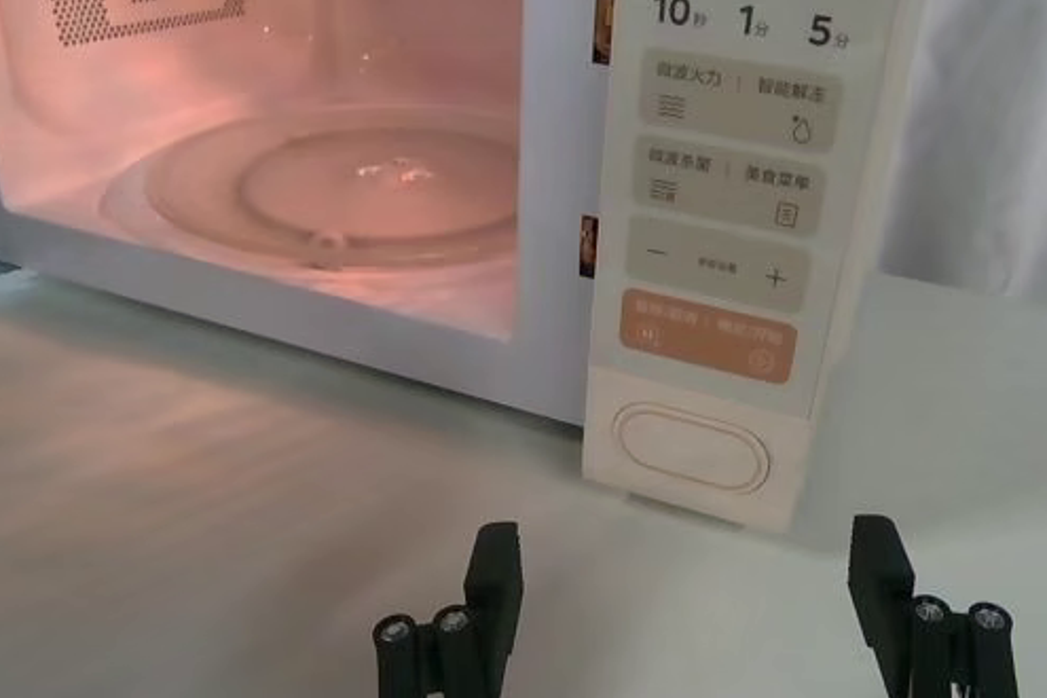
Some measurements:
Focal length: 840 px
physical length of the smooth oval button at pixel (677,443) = 5.6 cm.
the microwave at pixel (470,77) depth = 58.5 cm.
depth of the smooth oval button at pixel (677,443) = 29.4 cm.
